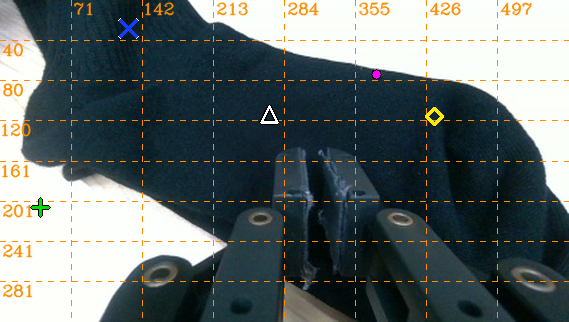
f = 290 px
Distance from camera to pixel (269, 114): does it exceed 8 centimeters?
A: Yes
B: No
A
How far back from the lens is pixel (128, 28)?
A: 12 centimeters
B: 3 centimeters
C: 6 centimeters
A
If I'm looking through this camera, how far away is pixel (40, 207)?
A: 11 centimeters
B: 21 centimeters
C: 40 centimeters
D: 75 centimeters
A
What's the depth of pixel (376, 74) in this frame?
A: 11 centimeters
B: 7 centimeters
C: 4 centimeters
A
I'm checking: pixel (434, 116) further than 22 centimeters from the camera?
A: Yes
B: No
B
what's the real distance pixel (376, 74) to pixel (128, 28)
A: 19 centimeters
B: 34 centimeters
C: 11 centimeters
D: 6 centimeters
C
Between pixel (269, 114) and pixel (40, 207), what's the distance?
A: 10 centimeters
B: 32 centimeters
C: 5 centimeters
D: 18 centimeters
A
